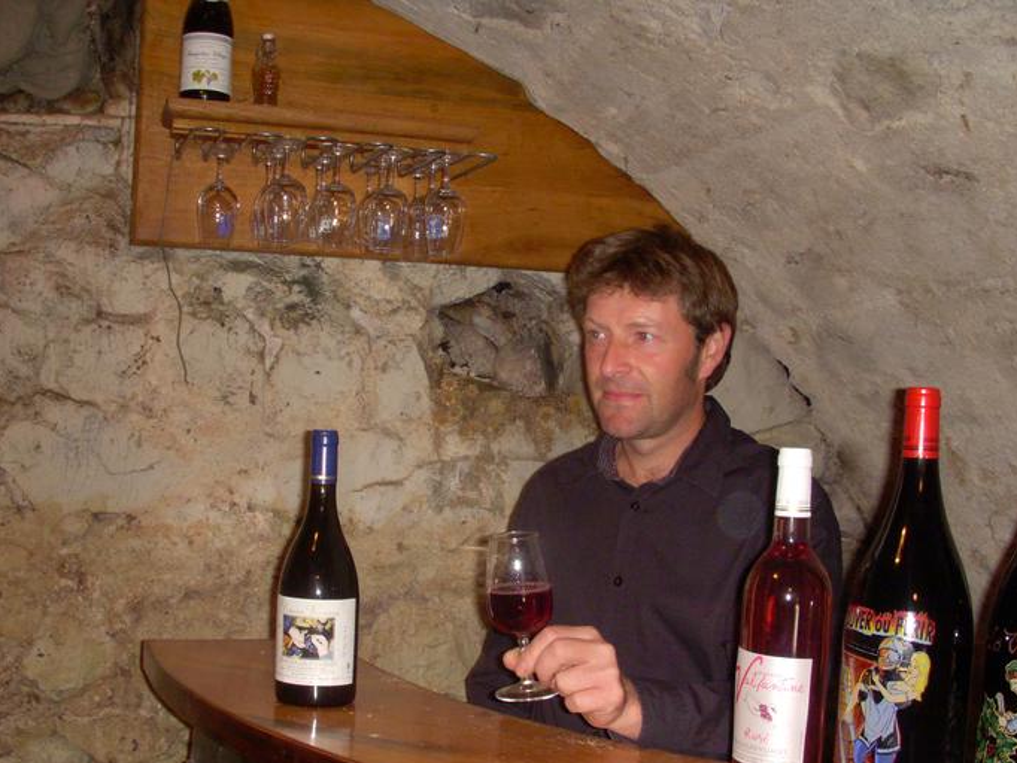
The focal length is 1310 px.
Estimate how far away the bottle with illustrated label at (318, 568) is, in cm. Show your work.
Edges: (316, 428), (316, 707)
Real span: about 30.2 cm
Span in the image = 707 - 428 = 279 px
Distance from the camera = focal length * real span / span in the image = 1310 * 30.2 / 279 = 141.8 cm
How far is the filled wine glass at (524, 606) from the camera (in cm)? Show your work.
Edges: (514, 530), (520, 704)
Real span: about 17.1 cm
Span in the image = sqrt((520 - 514)^2 + (704 - 530)^2) = 174 px
Distance from the camera = focal length * real span / span in the image = 1310 * 17.1 / 174 = 128.7 cm
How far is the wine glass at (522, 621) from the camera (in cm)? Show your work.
Edges: (514, 530), (522, 703)
Real span: about 17.1 cm
Span in the image = sqrt((522 - 514)^2 + (703 - 530)^2) = 173 px
Distance from the camera = focal length * real span / span in the image = 1310 * 17.1 / 173 = 129.5 cm
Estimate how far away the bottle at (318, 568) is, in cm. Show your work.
Edges: (316, 428), (316, 707)
Real span: about 30.2 cm
Span in the image = 707 - 428 = 279 px
Distance from the camera = focal length * real span / span in the image = 1310 * 30.2 / 279 = 141.8 cm
